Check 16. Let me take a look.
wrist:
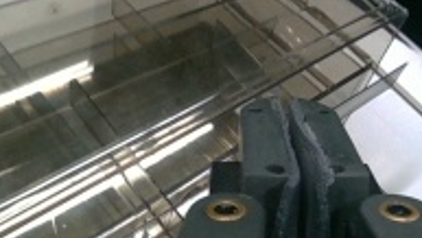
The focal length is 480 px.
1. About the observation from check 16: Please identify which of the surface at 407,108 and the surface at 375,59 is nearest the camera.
The surface at 375,59
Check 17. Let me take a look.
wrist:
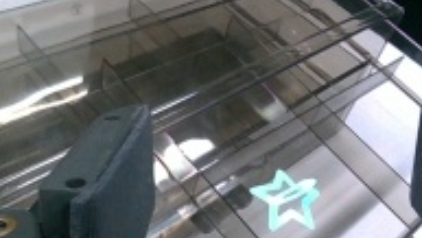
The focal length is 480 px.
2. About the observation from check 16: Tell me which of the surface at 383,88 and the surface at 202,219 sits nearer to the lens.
The surface at 202,219
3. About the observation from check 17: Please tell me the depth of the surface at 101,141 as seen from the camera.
Approx. 3.6 in
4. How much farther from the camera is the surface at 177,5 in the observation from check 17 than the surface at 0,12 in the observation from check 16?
3.2 in
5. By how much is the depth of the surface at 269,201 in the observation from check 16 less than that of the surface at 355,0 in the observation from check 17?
6.8 in
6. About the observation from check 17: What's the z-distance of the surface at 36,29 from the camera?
Approx. 10.5 in
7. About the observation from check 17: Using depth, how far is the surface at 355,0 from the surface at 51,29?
Approx. 6.6 in
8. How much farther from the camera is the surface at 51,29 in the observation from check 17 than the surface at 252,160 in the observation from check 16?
7.3 in
